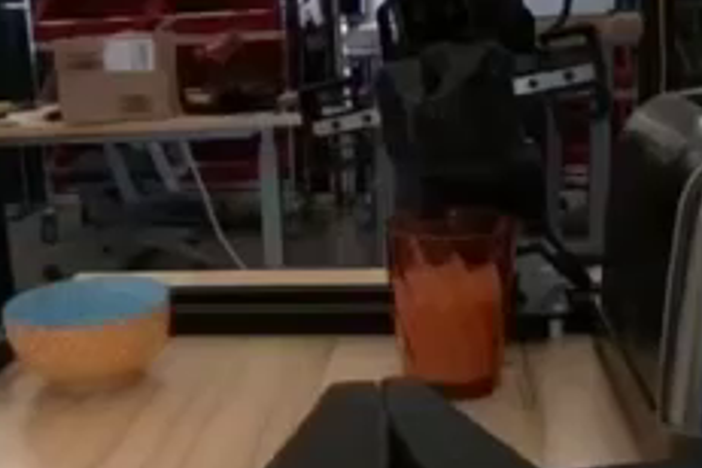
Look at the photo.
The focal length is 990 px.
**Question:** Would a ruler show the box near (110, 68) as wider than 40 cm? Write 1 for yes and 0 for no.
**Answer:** 0

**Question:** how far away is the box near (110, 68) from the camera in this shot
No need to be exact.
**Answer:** 306 cm

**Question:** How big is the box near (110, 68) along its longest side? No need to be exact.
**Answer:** 37 cm

